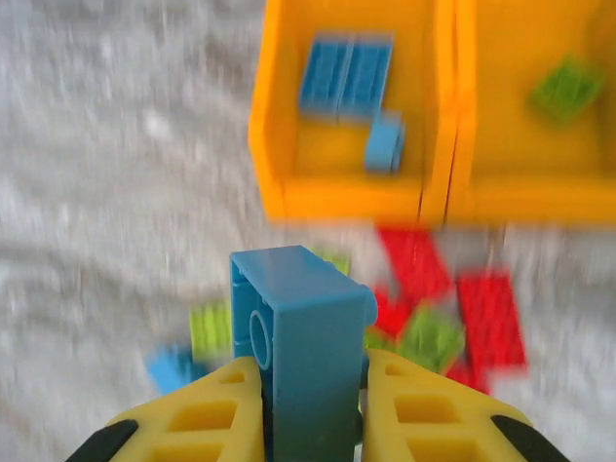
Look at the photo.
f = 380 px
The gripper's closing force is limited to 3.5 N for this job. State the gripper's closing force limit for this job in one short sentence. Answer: The closing force limit is 3.5 N.
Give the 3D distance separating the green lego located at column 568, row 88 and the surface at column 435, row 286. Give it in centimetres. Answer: 16.3 centimeters
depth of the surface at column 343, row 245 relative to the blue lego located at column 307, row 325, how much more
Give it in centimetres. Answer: 21.6 centimeters
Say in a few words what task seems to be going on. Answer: Sorting toy bricks by colour
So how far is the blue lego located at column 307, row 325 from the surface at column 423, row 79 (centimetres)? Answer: 26.7 centimeters
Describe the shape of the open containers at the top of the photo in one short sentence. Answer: They are box-shaped with straight sides.
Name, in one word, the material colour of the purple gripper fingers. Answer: Yellow
